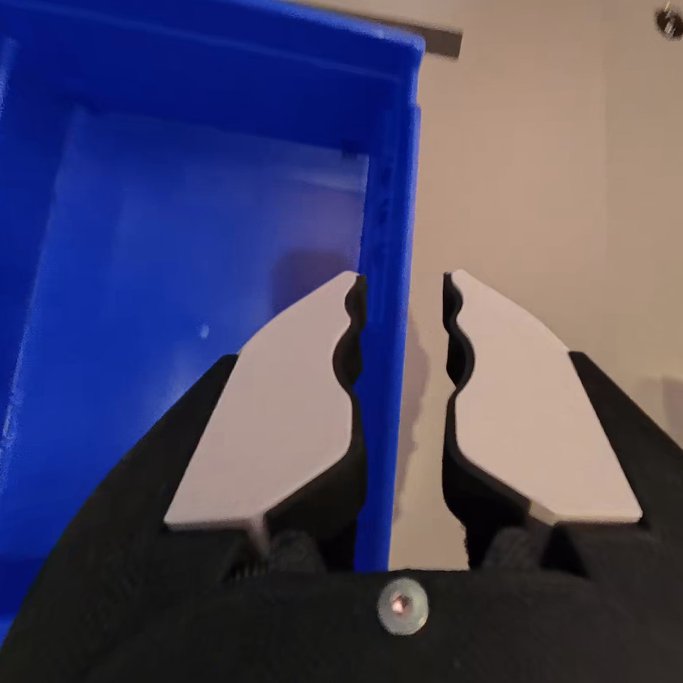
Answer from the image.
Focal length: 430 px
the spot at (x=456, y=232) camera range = 11.6 inches.
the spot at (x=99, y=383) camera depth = 11.0 inches.
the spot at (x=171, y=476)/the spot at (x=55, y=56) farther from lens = The spot at (x=55, y=56).
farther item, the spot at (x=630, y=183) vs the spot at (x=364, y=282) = The spot at (x=630, y=183).
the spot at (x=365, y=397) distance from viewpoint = 8.9 inches.
